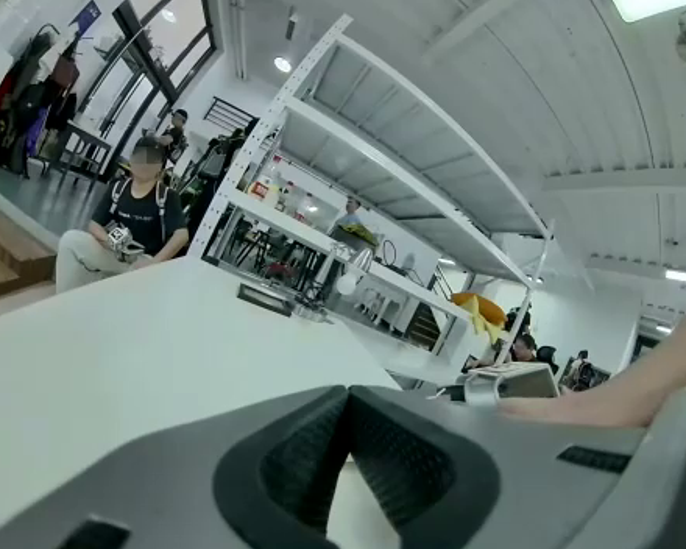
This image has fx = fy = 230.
<question>Which is closer to where the photo was taken from, the surface at [493, 287] or the surface at [250, 375]?</question>
<answer>the surface at [250, 375]</answer>
<question>I want to know how far the surface at [272, 306] is from the camera.</question>
<answer>~0.59 meters</answer>
<question>Estimate the distance from the camera to the surface at [482, 314].</question>
<answer>~1.31 meters</answer>
